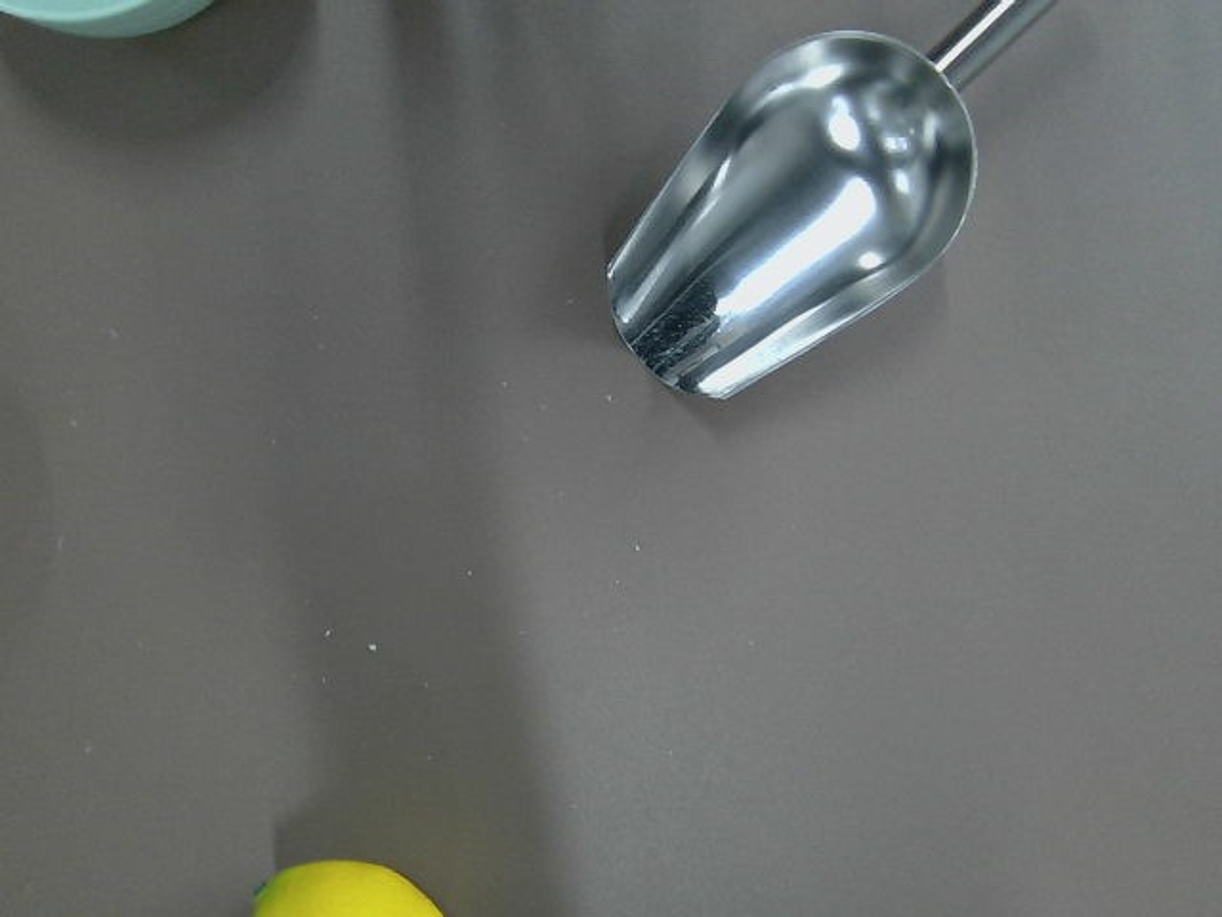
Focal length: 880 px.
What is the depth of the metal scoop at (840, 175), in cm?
33.2
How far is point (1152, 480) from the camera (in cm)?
36.5
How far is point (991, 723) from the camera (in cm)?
36.9
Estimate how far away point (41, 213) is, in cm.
36.7
